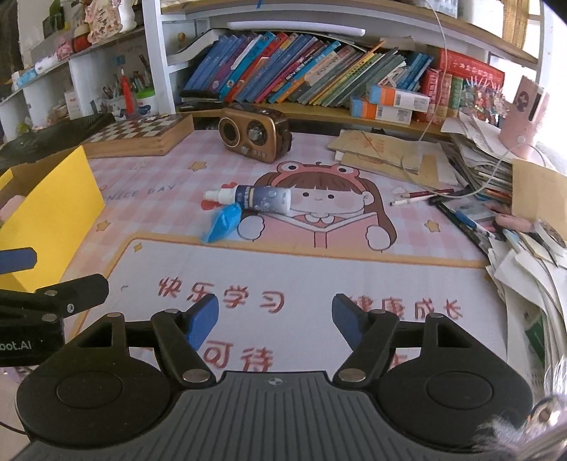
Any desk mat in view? yes
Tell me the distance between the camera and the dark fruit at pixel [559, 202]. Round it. I can't tell, because I don't see any dark fruit.
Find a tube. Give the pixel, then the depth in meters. [264, 199], 0.33 metres
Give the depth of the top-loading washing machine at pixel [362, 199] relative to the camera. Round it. I can't find the top-loading washing machine in this picture.
